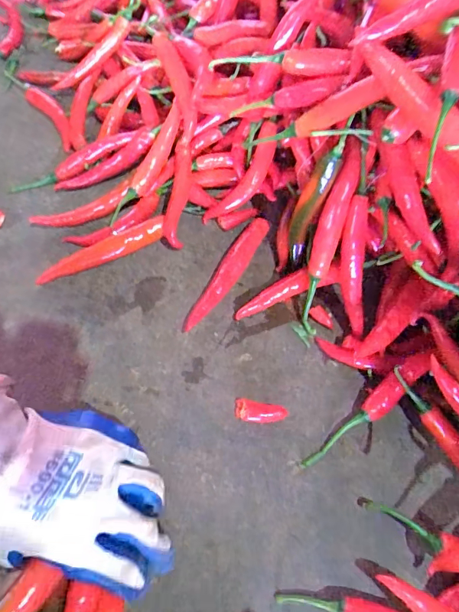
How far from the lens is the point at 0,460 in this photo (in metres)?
0.24

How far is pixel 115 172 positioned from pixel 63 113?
0.438 feet

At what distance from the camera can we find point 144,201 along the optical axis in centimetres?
46.1

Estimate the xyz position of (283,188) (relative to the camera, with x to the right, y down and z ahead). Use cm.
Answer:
(5.9, -12.9, 46.7)

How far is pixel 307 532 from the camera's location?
315 millimetres

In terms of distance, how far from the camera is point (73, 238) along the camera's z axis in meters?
0.44

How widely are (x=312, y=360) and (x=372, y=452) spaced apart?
0.09 meters

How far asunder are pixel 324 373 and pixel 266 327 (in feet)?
0.22

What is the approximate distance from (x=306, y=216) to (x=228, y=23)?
0.726ft

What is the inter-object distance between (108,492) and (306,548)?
0.508 feet

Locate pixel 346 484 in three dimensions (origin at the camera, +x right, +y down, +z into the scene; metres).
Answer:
(0.091, 0.140, 0.333)

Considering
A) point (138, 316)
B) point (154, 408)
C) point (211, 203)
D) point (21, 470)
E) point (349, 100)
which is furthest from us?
point (211, 203)

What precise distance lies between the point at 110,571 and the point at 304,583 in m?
0.14

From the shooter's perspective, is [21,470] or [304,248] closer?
[21,470]

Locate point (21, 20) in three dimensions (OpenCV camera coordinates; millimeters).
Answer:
(-303, -416, 618)

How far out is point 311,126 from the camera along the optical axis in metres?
0.35

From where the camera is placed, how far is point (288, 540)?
31.2 cm

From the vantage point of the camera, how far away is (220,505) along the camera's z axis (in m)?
0.32

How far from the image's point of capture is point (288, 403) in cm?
36.2

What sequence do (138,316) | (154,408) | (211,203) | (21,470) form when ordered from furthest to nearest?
(211,203), (138,316), (154,408), (21,470)

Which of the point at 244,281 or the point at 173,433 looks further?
the point at 244,281

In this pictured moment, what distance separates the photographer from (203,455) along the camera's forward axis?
13.44 inches
